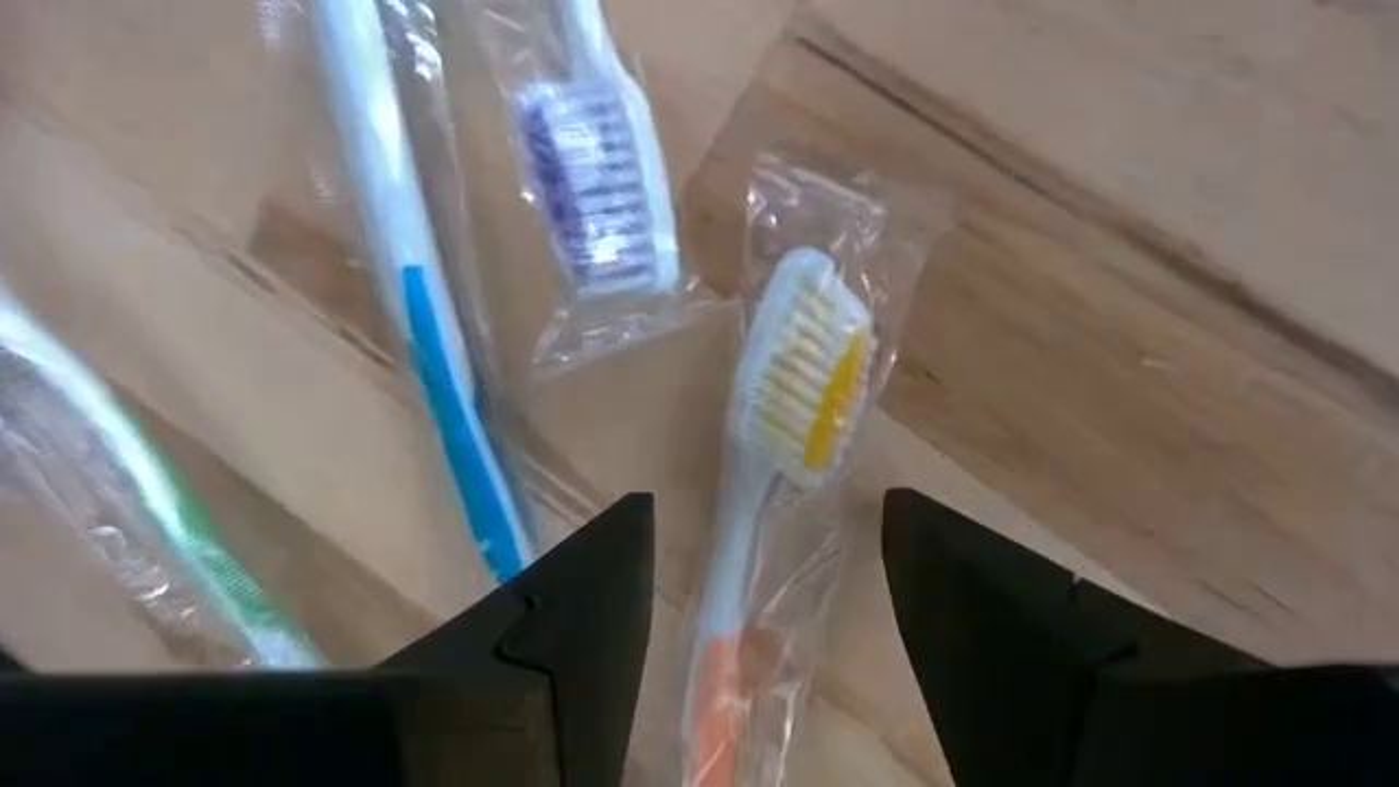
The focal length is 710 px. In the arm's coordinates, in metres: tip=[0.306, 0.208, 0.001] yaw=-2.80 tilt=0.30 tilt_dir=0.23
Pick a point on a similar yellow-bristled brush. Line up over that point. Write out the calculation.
Similar yellow-bristled brush: pixel (779, 447)
Where the gripper would land: (782, 511)
Error right in the picture ~ 0.000 m
Error up in the picture ~ 0.012 m
Picture right, in the arm's axes = (cos(yaw), sin(yaw)) = (cos(-2.80), sin(-2.80)) = (-0.942, -0.335)
Picture up, in the arm's axes = (-sin(yaw), cos(yaw)) = (0.335, -0.942)
Move = error right * picture right + error up * picture up = 0.000 * (-0.942, -0.335) + 0.012 * (0.335, -0.942) = (0.004, -0.011) m
Target = tip + move = (0.306, 0.208) + (0.004, -0.011) = (0.310, 0.197) m
Length of the move = sqrt(0.004**2 + (-0.011)**2) = 0.012 m
Already lined up (within 0.02 m)? 0.012 < 0.02, so yes
